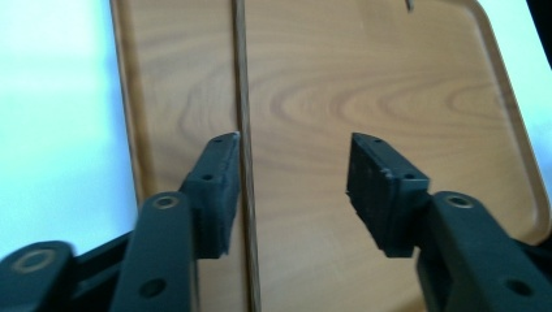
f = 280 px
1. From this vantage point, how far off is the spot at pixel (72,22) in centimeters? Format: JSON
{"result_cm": 12.9}
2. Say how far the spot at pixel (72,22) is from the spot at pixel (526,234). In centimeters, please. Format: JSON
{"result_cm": 40.5}
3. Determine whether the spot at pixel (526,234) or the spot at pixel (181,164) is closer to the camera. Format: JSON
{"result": "spot at pixel (181,164)"}
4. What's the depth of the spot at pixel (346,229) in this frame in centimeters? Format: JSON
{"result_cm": 17.8}
